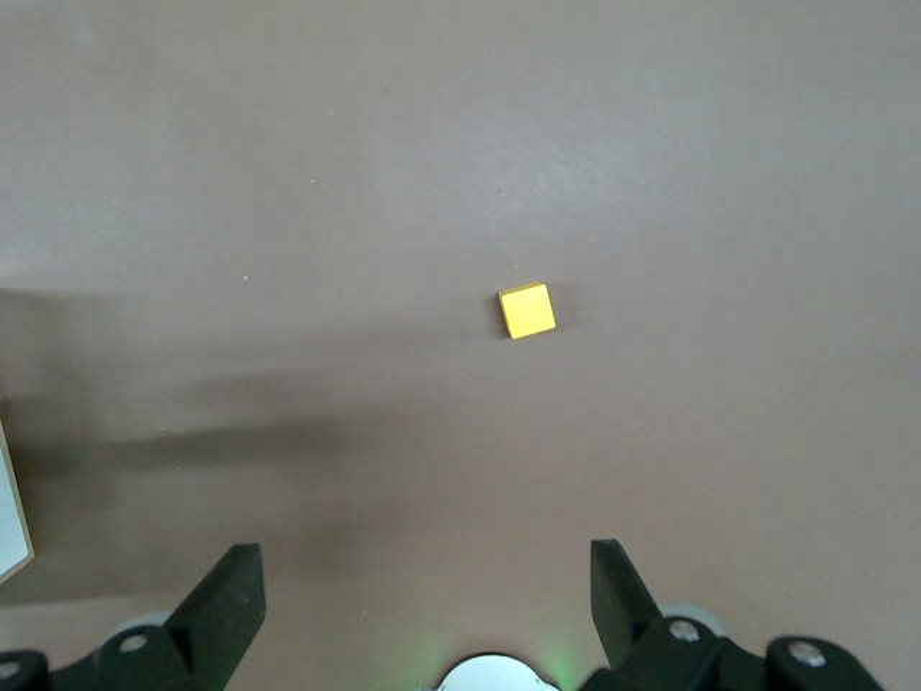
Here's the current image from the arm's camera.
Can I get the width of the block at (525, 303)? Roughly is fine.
Around 5 centimetres
